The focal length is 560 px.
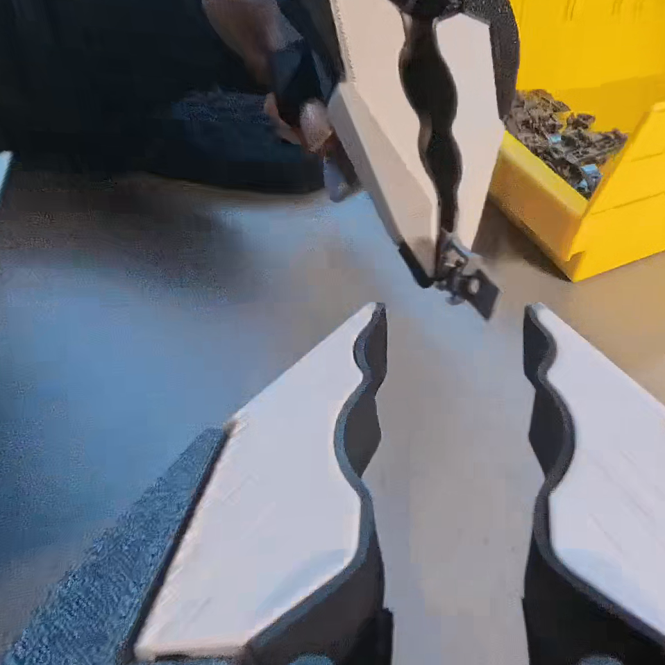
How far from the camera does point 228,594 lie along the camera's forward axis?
70mm

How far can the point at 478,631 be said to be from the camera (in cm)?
17.0

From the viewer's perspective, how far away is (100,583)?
7.5 centimetres

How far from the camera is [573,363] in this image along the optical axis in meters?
0.102

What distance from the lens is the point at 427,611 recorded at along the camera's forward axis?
0.579 ft

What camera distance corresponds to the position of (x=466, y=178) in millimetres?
182

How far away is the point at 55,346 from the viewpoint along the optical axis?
0.271 metres

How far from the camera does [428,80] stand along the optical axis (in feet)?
0.661
